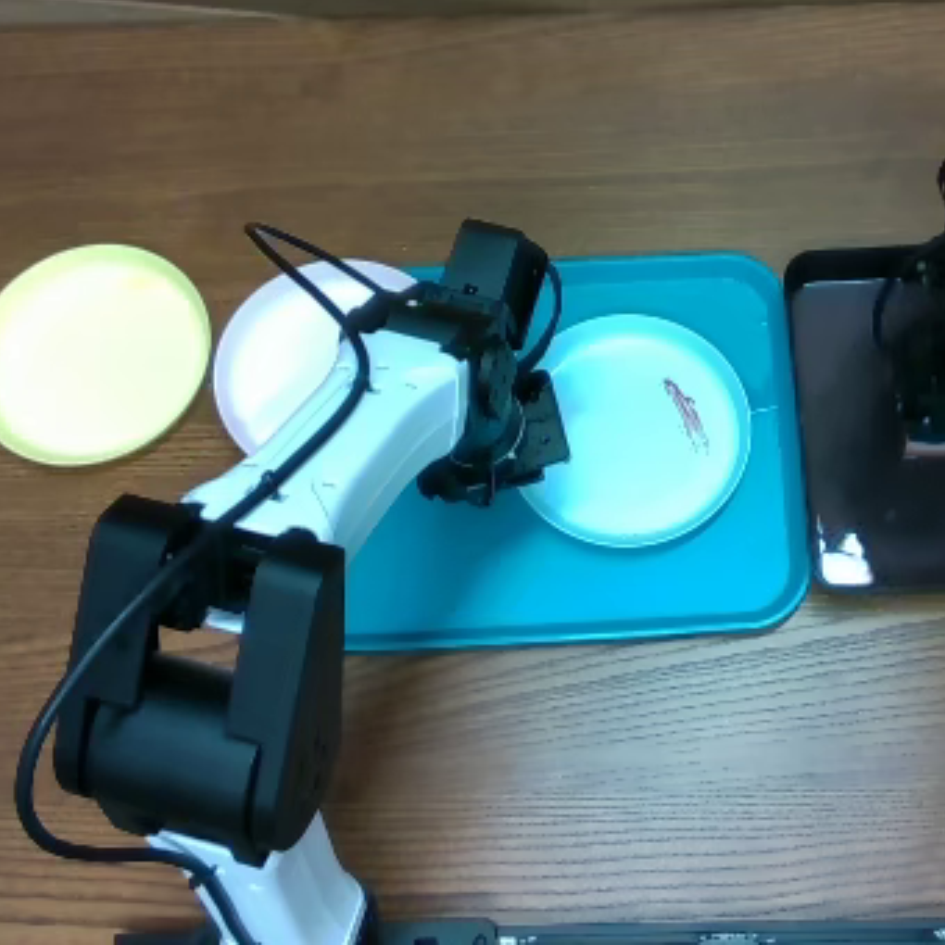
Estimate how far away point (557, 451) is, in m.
0.823
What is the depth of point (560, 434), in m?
0.826
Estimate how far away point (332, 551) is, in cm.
47.6
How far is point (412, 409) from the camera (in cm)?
58.9
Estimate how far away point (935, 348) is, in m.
0.848
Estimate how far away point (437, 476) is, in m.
0.825
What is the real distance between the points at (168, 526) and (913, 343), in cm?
52.9
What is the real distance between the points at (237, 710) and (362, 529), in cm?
11.0
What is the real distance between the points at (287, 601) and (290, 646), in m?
0.016
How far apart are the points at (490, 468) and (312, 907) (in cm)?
28.8
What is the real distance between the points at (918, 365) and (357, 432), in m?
0.424
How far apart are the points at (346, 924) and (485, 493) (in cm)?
28.3
